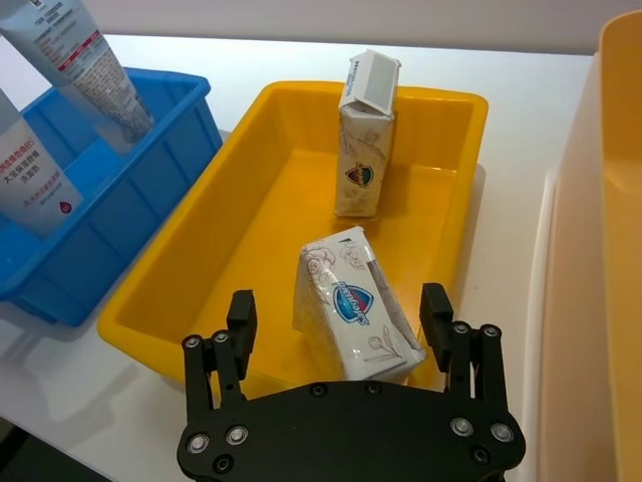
Looking through the camera, point (600, 236) is about 15.2 centimetres away.
The camera sees the dark-blue emblem @ (351, 302) at a depth of 16.3 centimetres.
Point (582, 263) lies at roughly 17.5 centimetres from the camera.
Point (325, 107) has a depth from the camera of 32.6 centimetres.
The depth of the small yellow tray @ (202, 236) is 27.7 centimetres.
Of point (345, 353) and point (563, 52), the camera is closer to point (345, 353).
